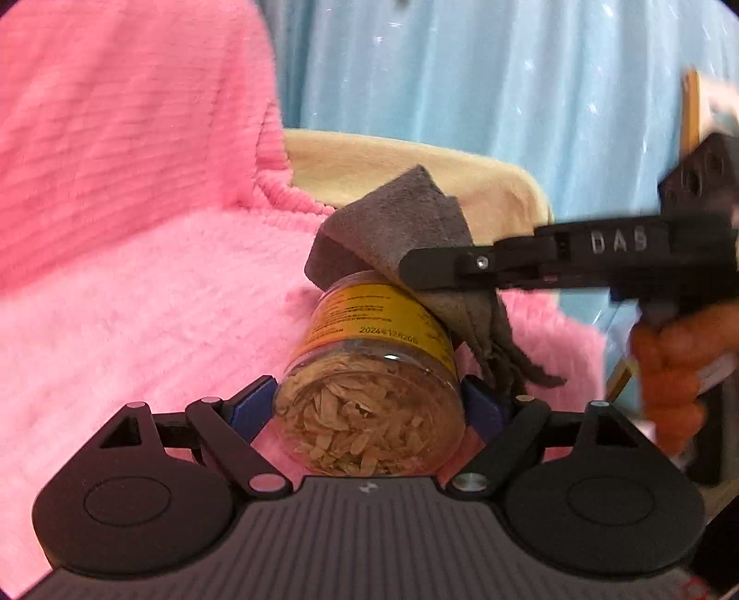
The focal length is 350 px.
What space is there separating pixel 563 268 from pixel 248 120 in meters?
0.423

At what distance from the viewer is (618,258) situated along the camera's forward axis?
10.9 cm

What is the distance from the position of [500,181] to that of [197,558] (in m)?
0.543

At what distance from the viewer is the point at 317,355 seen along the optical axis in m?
0.122

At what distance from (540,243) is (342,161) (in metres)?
0.429

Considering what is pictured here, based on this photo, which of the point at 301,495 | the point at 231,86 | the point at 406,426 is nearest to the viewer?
the point at 301,495

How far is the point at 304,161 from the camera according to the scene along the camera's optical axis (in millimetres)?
475

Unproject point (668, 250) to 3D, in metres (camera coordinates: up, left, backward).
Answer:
(0.023, -0.100, -0.099)

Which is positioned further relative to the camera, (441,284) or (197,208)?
(197,208)

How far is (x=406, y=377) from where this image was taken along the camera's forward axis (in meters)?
0.119

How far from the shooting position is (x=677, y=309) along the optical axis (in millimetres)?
135

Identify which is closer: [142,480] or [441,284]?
[142,480]

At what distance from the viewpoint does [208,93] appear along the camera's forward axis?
0.343 metres

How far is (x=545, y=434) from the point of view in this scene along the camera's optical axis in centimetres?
9.2

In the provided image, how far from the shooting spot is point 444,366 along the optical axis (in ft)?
0.416

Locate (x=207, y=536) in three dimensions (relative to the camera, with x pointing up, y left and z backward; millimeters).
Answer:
(-37, 30, -46)

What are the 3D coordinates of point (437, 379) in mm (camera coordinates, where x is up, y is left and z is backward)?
(-21, -17, -119)

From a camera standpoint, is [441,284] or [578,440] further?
[441,284]

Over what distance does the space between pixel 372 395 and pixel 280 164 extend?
415 millimetres

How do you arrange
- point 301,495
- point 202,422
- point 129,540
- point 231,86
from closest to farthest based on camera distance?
1. point 129,540
2. point 301,495
3. point 202,422
4. point 231,86

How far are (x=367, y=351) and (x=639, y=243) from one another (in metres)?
0.103

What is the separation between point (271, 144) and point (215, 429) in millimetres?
436

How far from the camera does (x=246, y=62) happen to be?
0.352 metres
